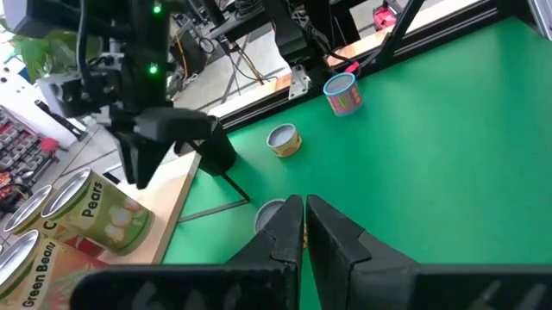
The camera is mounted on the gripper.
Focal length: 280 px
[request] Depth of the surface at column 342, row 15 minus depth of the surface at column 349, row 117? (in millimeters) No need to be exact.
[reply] 452
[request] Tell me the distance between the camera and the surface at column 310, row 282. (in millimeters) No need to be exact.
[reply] 355
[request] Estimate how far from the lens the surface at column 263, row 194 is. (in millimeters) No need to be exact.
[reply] 516
